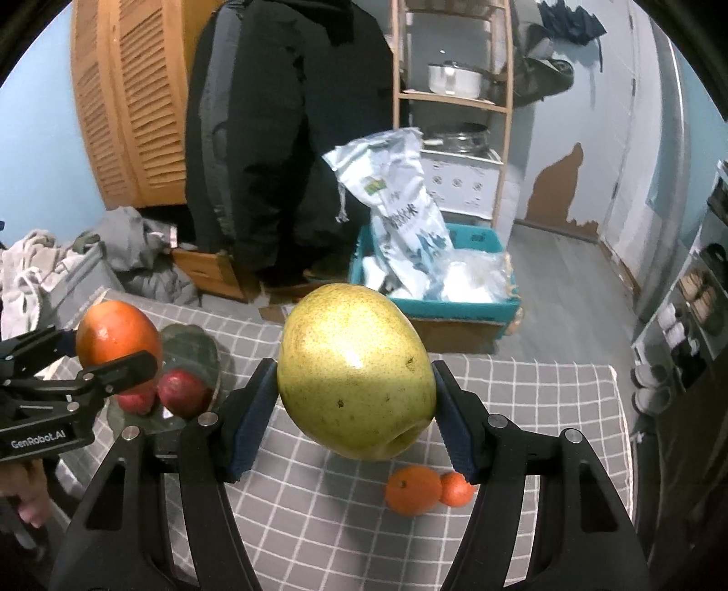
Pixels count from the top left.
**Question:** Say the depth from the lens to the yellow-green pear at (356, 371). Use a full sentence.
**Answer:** The camera sees the yellow-green pear at (356, 371) at a depth of 3.2 inches.

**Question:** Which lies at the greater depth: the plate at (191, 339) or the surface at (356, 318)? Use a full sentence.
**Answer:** Of the plate at (191, 339) and the surface at (356, 318), the camera is farther from the plate at (191, 339).

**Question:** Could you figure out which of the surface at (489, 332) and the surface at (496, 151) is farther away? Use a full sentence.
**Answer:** From the camera's viewpoint, the farther of the surface at (489, 332) and the surface at (496, 151) is the surface at (496, 151).

